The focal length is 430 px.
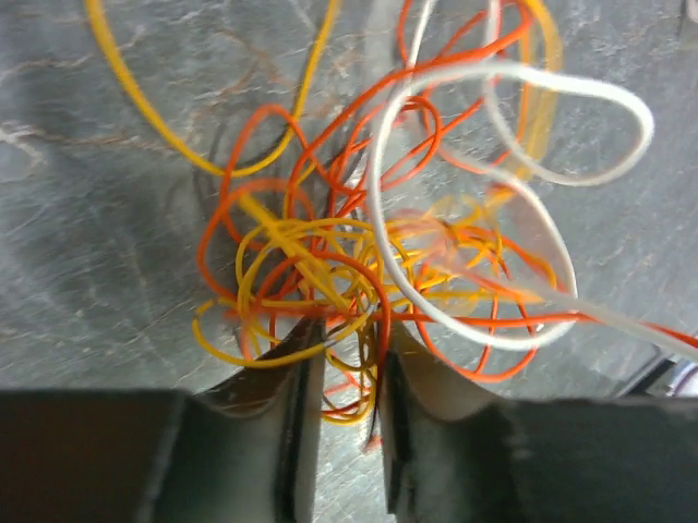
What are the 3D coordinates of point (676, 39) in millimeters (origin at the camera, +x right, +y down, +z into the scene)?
(205, -143, 271)

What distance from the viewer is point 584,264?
0.290 meters

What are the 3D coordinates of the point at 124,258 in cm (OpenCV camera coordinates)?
(-6.4, -0.1, 11.7)

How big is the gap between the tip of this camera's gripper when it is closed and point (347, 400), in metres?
0.058

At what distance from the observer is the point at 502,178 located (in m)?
0.207

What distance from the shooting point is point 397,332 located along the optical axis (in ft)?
0.389

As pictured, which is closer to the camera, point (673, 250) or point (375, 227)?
point (375, 227)

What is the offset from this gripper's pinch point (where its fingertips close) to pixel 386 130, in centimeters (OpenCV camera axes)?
(1.3, -6.6, 0.0)

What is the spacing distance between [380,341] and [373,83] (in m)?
0.088

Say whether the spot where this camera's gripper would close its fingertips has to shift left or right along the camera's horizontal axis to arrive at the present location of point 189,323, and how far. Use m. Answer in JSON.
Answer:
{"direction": "left", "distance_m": 0.050}

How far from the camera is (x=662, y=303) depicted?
42.8cm

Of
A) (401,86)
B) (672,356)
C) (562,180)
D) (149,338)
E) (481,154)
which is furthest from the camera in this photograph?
(672,356)

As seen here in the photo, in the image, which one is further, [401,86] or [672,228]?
[672,228]

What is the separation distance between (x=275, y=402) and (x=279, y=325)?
82 mm

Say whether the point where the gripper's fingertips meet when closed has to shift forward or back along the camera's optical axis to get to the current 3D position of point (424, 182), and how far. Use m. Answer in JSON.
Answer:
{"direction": "forward", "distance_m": 0.027}

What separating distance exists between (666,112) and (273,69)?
0.301m

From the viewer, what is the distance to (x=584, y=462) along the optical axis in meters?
0.030

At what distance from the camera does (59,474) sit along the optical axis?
0.030m

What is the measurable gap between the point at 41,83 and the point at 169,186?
0.117ft

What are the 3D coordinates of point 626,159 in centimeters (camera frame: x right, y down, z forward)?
(18.0, -6.8, 28.2)

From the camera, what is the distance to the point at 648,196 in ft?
1.060

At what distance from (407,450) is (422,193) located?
0.414 feet

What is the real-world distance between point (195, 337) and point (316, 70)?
0.093m

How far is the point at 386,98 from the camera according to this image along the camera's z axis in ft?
0.498

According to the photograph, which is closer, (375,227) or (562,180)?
(375,227)

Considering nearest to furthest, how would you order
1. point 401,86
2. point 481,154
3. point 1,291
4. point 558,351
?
point 1,291 < point 401,86 < point 481,154 < point 558,351

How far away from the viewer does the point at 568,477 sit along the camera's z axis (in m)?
0.030
